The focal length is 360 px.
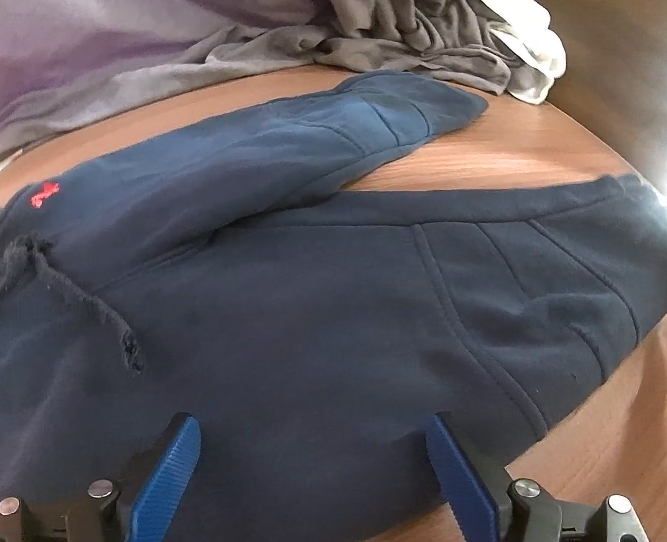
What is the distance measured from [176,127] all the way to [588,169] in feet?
1.276

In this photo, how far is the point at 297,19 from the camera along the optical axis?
360 mm

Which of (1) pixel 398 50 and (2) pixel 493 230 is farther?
(1) pixel 398 50

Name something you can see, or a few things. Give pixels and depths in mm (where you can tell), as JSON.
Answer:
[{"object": "round wooden table", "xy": [517, 164], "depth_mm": 255}, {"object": "purple fabric", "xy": [85, 32]}]

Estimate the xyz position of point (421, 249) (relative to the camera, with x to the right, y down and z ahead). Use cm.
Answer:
(4.2, -1.1, 16.7)

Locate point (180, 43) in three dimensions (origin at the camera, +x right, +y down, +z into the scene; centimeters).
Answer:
(-17.9, -29.0, 34.4)

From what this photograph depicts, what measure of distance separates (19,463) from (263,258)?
0.143 m

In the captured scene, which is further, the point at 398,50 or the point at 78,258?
the point at 398,50

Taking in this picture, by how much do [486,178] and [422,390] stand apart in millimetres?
175

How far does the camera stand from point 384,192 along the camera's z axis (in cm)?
19.6

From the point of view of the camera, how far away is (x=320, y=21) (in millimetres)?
368

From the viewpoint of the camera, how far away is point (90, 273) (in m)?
0.143

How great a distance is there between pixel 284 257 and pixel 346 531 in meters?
0.114

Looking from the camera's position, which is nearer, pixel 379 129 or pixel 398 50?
pixel 379 129

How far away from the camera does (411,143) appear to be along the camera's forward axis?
0.244 meters

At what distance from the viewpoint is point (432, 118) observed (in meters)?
0.266

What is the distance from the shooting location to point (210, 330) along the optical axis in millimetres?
132

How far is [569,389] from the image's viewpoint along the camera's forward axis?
12.4 centimetres
